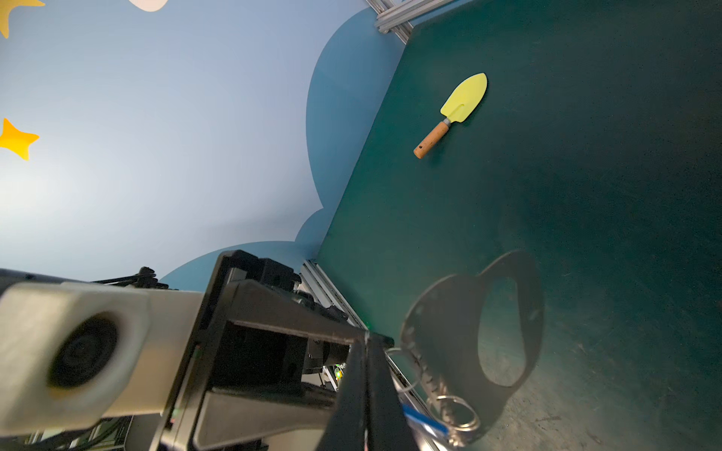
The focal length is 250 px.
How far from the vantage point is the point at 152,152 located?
21.26 inches

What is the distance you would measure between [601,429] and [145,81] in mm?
843

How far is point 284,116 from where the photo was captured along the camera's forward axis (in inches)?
26.04

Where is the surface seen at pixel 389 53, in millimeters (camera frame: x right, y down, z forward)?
(77, -429, 767)

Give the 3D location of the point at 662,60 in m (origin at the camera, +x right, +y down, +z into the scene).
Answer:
(0.356, -0.161, 0.301)

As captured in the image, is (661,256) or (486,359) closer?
(661,256)

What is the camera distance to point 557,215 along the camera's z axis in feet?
1.09

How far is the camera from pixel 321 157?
0.73 metres

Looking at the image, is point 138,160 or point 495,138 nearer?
point 495,138

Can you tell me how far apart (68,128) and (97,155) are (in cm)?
5.4

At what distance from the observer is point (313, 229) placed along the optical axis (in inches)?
31.04

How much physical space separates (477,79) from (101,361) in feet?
1.93

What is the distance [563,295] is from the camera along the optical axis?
30.4cm

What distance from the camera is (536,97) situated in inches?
15.86

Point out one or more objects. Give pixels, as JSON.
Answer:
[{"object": "bright blue tag", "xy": [424, 418]}, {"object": "keyring", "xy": [461, 427]}]

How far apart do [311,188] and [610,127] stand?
63.5 cm

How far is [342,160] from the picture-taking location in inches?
29.61

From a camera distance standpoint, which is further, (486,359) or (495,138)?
(495,138)
